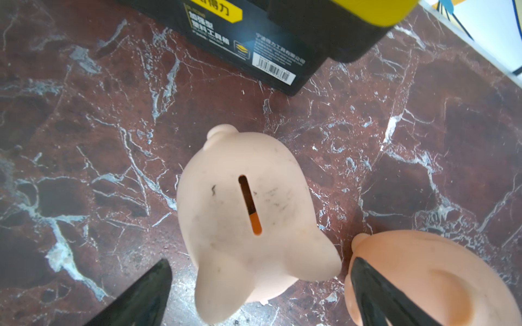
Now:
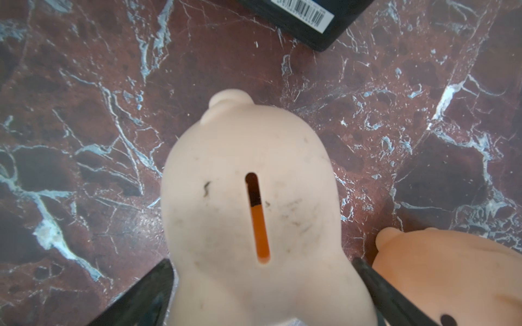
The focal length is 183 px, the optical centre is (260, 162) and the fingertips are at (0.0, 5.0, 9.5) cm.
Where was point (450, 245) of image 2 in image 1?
[401, 239]
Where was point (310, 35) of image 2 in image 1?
[282, 86]
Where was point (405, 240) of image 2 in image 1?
[371, 240]
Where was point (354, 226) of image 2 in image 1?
[332, 234]
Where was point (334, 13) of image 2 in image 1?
[295, 74]
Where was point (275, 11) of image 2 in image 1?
[256, 70]
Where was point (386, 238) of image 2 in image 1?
[358, 241]
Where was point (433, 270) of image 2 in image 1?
[389, 259]
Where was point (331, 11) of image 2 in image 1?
[293, 72]
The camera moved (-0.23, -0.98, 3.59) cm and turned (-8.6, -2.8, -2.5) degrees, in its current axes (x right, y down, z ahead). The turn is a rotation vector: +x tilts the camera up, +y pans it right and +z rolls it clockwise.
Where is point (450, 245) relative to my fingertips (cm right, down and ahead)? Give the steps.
Same point in image 1: (401, 239)
Lens distortion: small
With the camera's turn undone = (401, 239) rotated by (8.6, 2.8, 2.5) degrees = (405, 217)
Shift in x = 405 - 450 = -45 px
Pixels from centre = 405 - 260 = 145 px
Depth = (focal length * move right - pixels from centre * move ahead) / shift = (183 * (-0.23) - 145 * 3.59) / (-45) = (-42.09 - 520.55) / (-45) = -562.64 / (-45) = 12.5 cm
Right of the camera ≈ 13.0 cm
Down from the camera ≈ 5.3 cm
Offset = (right, down, depth) - fingertips = (13.0, 5.3, 12.5) - (0.0, 5.0, 9.5) = (13.0, 0.3, 3.0) cm
Would closing now pinch that exact spot? no
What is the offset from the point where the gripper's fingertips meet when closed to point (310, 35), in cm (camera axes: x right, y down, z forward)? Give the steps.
Same point in image 1: (282, 86)
Lens distortion: small, but non-square pixels can throw off triangulation
Depth ≈ 13.8 cm
Right of the camera ≈ 3.8 cm
Down from the camera ≈ -9.0 cm
Offset = (right, down, depth) - fingertips = (3.8, -9.0, 13.8) - (0.0, 5.0, 9.5) = (3.8, -14.0, 4.3) cm
Would closing now pinch that exact spot? no
